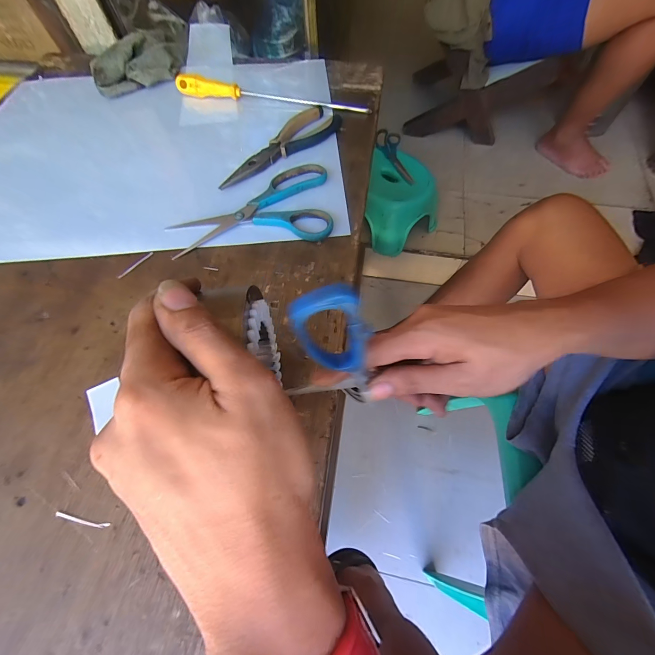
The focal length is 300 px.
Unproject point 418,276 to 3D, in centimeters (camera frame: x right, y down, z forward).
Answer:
(31.9, -18.1, 106.3)

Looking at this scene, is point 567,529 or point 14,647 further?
point 567,529

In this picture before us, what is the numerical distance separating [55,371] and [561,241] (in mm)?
682

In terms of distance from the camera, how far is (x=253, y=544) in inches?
4.18

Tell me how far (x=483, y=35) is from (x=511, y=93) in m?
0.212

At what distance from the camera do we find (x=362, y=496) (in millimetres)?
792

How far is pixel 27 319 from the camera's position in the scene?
0.301 meters

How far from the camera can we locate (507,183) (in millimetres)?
1052

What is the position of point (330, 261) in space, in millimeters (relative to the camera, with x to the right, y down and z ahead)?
(3, -71, 322)

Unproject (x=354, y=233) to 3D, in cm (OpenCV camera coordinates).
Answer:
(3.0, -10.7, 33.9)

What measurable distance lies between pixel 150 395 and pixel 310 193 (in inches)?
12.45

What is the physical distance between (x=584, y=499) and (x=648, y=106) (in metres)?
1.502

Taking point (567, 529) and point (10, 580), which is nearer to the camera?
point (10, 580)

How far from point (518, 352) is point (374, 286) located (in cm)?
91.0

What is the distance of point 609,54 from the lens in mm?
779

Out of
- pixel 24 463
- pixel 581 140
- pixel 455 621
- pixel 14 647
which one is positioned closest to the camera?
pixel 14 647

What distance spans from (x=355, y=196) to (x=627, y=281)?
28.2 cm

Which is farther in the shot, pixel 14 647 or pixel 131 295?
pixel 131 295

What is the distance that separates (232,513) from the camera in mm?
107

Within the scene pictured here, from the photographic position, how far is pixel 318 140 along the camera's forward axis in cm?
40.2

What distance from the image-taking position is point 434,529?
0.756 metres

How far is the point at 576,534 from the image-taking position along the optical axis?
0.300 metres

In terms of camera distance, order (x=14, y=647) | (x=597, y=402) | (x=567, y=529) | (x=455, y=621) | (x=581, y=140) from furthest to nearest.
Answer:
(x=581, y=140) > (x=455, y=621) > (x=597, y=402) > (x=567, y=529) > (x=14, y=647)
